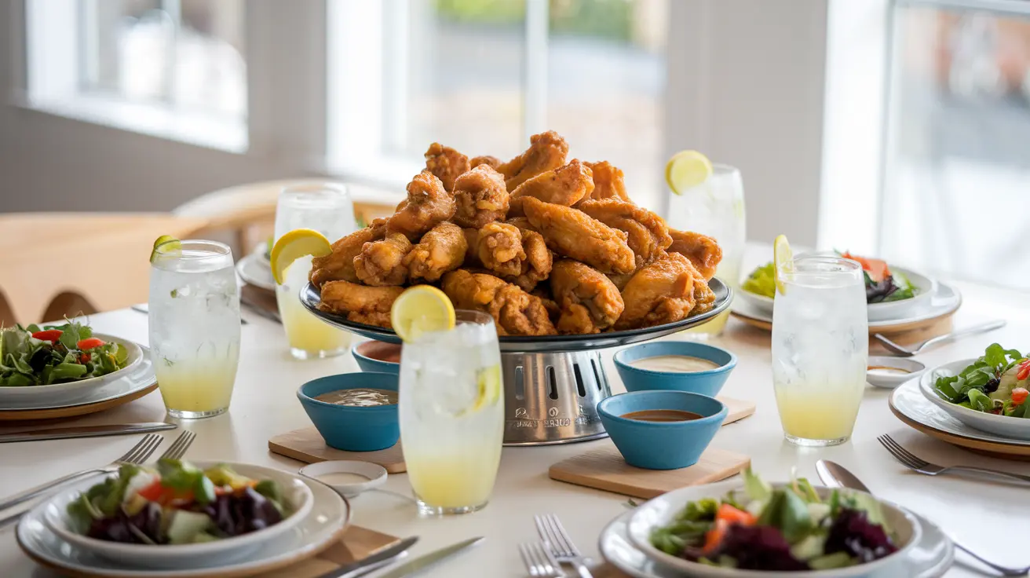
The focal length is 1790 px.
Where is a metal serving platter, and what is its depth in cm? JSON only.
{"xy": [538, 340], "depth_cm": 144.6}
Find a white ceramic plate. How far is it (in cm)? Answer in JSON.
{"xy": [692, 494], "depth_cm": 129.0}
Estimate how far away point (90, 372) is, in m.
1.660
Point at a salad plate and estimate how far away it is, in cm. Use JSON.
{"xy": [647, 568], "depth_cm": 122.2}
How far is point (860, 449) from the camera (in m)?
1.537
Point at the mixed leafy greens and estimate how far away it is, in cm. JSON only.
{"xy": [779, 529], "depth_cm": 119.5}
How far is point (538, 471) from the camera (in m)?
1.481
